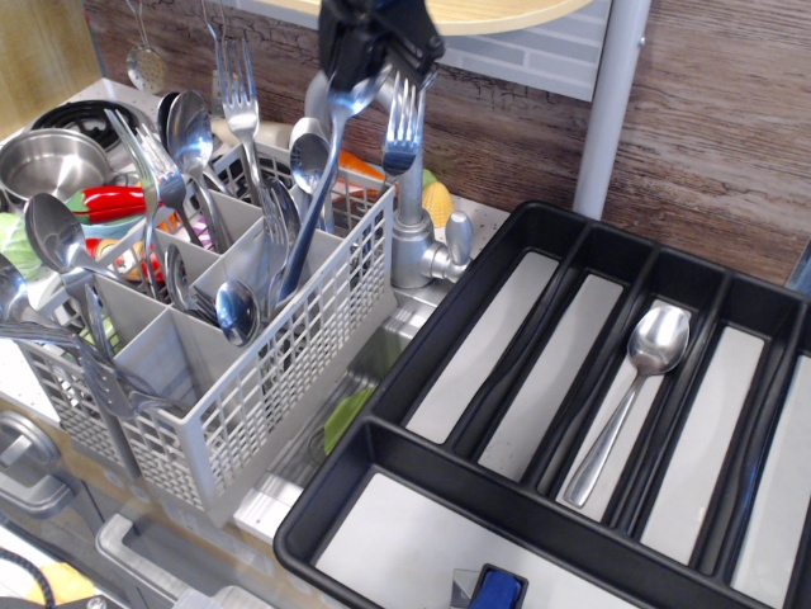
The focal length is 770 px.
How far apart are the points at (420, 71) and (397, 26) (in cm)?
2.6
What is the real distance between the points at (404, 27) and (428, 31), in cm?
1.2
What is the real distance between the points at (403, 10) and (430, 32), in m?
0.018
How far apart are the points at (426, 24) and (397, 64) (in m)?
0.026
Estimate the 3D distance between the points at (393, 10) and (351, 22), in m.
0.033
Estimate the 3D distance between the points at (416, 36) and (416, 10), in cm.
1.7
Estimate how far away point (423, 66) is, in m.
0.387
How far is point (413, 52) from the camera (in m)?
0.397
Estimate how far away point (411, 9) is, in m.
0.385
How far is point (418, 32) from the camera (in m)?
0.379
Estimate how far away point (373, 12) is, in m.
0.378
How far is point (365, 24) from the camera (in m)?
0.398
